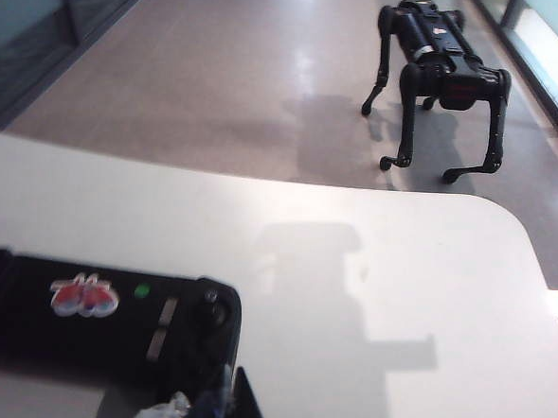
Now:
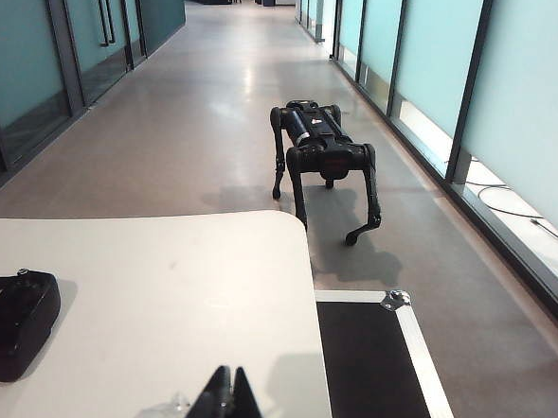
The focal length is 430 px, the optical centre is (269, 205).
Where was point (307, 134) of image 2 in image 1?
[429, 48]
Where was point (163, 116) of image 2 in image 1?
out of view
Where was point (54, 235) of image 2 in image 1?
[202, 196]
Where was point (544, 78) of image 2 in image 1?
out of view
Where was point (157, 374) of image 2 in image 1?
out of view
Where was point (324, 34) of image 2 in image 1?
out of view
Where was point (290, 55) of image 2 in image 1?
out of view
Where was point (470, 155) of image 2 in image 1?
out of view
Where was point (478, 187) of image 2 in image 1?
out of view
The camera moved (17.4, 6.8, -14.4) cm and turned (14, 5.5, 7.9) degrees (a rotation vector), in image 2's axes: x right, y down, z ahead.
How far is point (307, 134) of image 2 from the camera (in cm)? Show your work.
In image 1: (429, 48)
Lens distortion: small
With the camera's turn undone = (429, 48) rotated by (-14, -5.5, -7.9) degrees = (362, 146)
Parallax in x = 362 - 307 = 55 px
Pixels from centre = 362 - 269 = 93 px
Depth = (focal length × move right - pixels from centre × move ahead) / parallax = (430 × 17.4 - 93 × (-14.4)) / 55 = (7482 - (-1339.2)) / 55 = 8821.2 / 55 = 160.4 cm
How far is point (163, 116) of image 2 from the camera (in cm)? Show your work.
In image 1: out of view, so can't triangulate
Depth ≈ 324.6 cm
